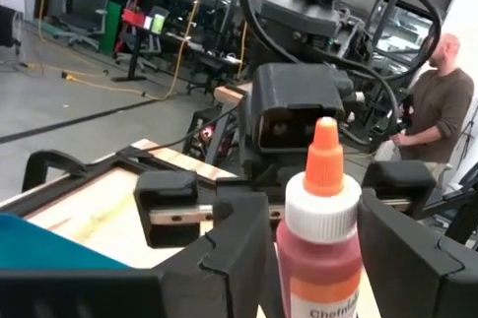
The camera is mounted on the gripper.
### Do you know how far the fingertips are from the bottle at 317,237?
11 mm

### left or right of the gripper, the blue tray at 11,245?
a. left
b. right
a

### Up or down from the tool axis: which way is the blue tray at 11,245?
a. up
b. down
b

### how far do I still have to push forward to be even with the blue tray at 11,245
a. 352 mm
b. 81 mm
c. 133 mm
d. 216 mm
d

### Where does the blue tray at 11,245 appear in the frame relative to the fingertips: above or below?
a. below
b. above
a

